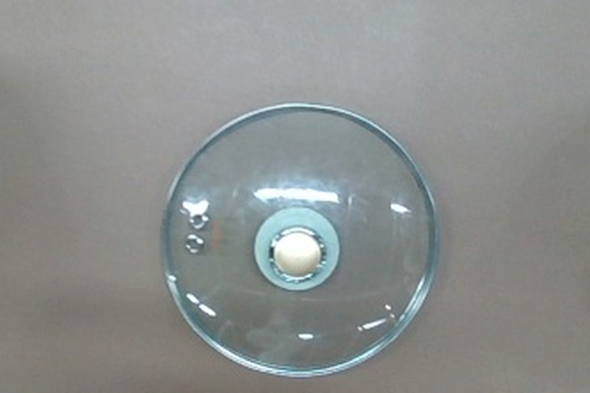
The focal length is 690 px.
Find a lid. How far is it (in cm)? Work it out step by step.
Position in the image: (302, 232)
Endpoints: (164, 240), (436, 240)
Span in pixels = 436 - 164 = 272 px
Actual span ≈ 23.6 cm
Distance = focal length · actual span / span in pixels = 690 · 23.6 / 272 = 59.9 cm
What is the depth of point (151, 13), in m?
0.58
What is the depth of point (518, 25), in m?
0.56
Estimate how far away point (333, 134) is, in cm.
58.7
